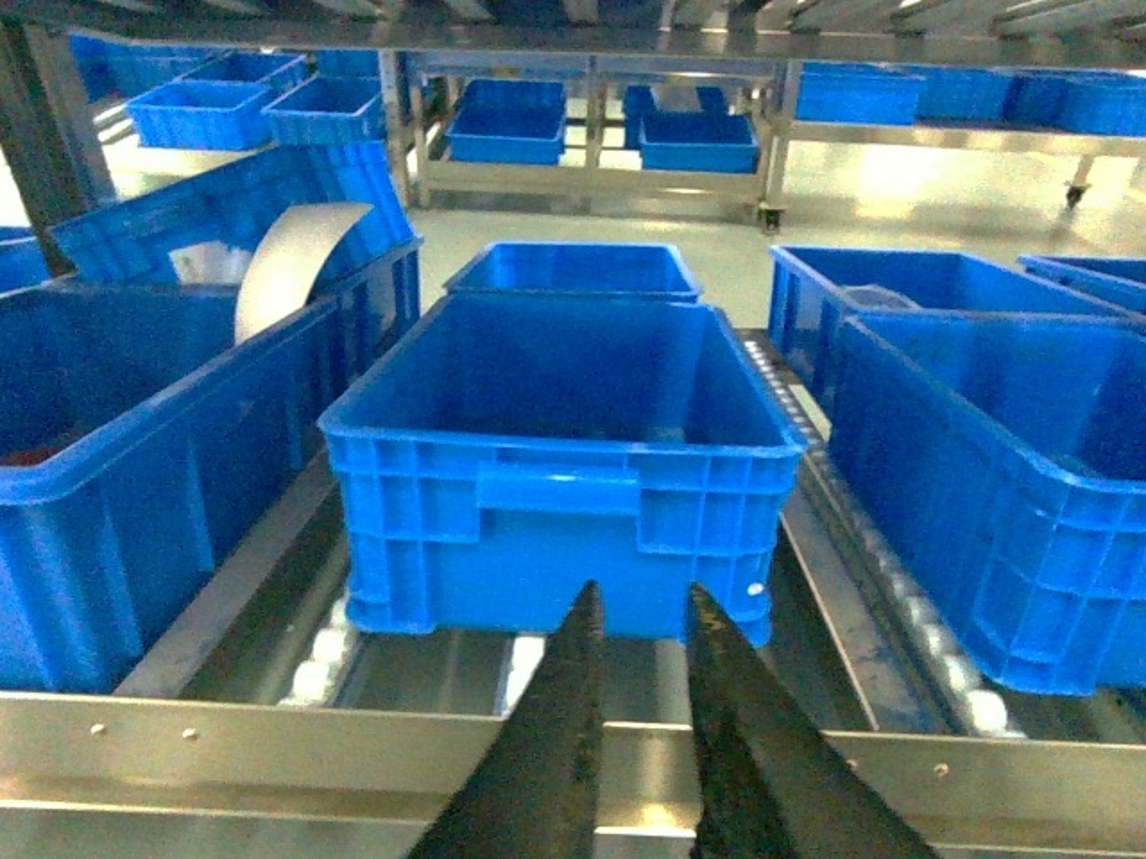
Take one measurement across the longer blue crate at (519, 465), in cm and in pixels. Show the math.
True span ≈ 30.2 cm
Edges: (332, 460), (794, 474)
Span in pixels = √((794 - 332)² + (474 - 460)²) = 462 px
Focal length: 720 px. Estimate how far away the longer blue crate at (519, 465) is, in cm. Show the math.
Depth = focal length × true span / span in pixels = 720 × 30.2 / 462 = 47.1 cm
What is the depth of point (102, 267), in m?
0.875
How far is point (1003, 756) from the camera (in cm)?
43.5
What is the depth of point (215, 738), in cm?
44.8
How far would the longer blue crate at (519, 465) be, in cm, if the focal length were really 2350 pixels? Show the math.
Depth = focal length × true span / span in pixels = 2350 × 30.2 / 462 = 153.6 cm
